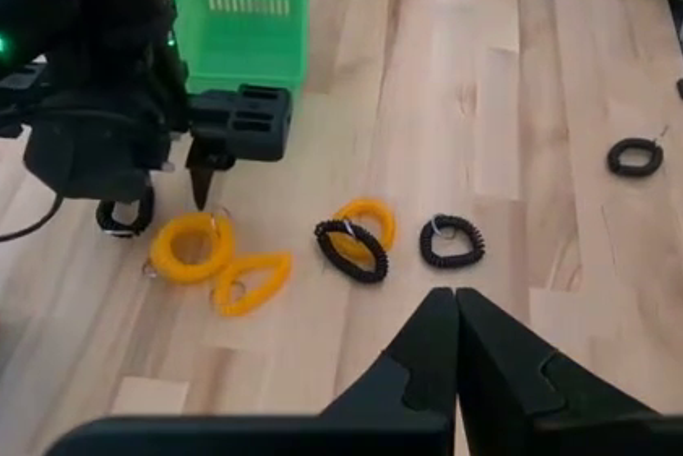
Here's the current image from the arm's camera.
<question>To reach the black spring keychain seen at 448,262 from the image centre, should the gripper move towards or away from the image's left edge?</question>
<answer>Away from.</answer>
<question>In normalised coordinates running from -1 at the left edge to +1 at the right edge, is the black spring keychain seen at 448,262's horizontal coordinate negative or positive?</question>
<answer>Positive.</answer>
